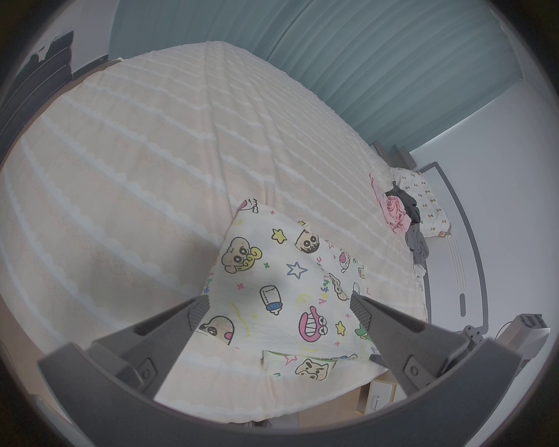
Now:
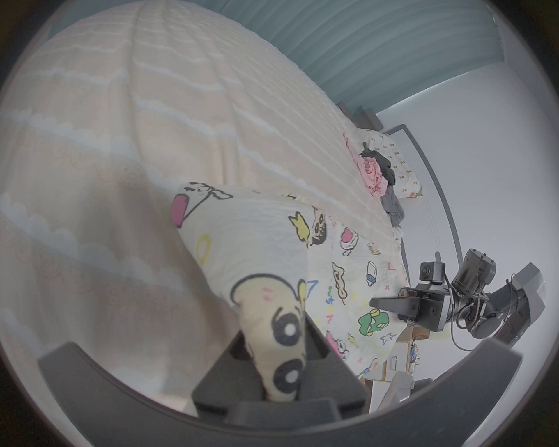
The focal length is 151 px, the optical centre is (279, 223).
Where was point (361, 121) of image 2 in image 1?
[395, 160]
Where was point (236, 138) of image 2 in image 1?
[275, 183]
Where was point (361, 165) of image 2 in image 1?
[384, 203]
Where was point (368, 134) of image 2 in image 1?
[400, 173]
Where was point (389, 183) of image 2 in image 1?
[414, 221]
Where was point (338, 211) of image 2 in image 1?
[346, 238]
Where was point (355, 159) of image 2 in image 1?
[378, 197]
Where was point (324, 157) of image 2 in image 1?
[342, 196]
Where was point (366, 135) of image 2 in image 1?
[398, 174]
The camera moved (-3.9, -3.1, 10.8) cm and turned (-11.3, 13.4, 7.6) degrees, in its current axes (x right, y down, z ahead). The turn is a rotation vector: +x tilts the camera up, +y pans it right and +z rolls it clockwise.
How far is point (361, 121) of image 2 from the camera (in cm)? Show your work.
Match in image 1: (395, 160)
Lens distortion: too large to triangulate
Depth by eye ≈ 129.1 cm
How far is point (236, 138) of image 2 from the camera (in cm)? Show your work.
Match in image 1: (275, 183)
Lens distortion: too large to triangulate
Depth by eye ≈ 16.0 cm
